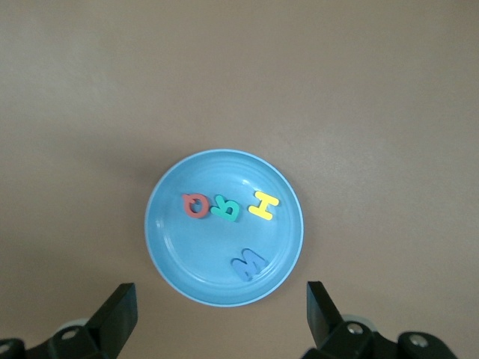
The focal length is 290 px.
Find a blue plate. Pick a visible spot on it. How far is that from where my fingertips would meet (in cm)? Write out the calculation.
Where the fingertips would meet: at (222, 286), depth ≈ 16.4 cm
Blue plate: at (225, 243), depth ≈ 37.8 cm
Forward = object depth - fingertip depth = 37.8 - 16.4 = 21.4 cm
Right of the fingertips ≈ -0.9 cm
Down from the fingertips ≈ 2.2 cm
Total distance = √(forward² + right² + down²) = √(21.4² + (-0.9)² + 2.2²) = 21.5 cm
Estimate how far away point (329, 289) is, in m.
0.374
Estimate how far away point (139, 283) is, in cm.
39.3
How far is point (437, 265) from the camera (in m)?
0.363
